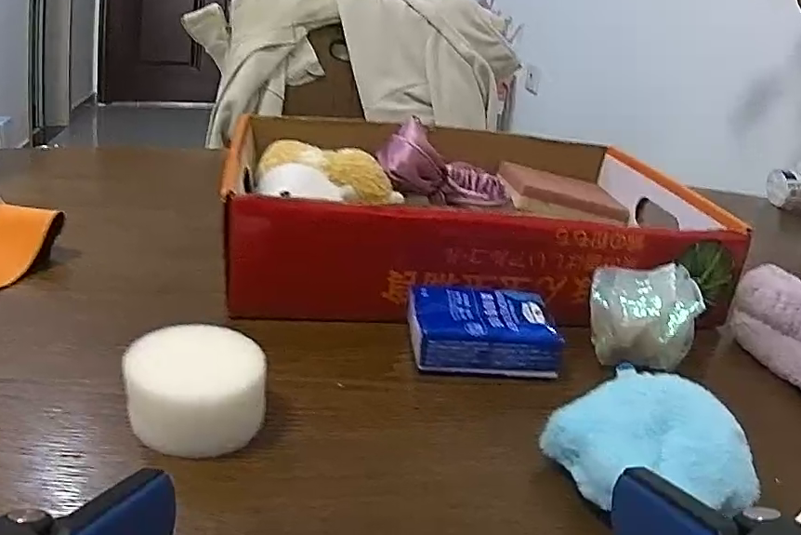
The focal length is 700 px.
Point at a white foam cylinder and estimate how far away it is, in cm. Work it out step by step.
Pixel: (194, 381)
Endpoints: (125, 391), (265, 391)
Apparent size = 265 - 125 = 140 px
Real size ≈ 5.7 cm
Depth = focal length · real size / apparent size = 700 · 5.7 / 140 = 28.5 cm
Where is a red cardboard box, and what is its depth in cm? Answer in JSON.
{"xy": [303, 260], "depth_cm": 36.5}
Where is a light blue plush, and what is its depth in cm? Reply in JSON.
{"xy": [664, 423], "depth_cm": 26.7}
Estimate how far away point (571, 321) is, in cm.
41.0
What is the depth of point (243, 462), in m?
0.270
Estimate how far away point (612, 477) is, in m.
0.249
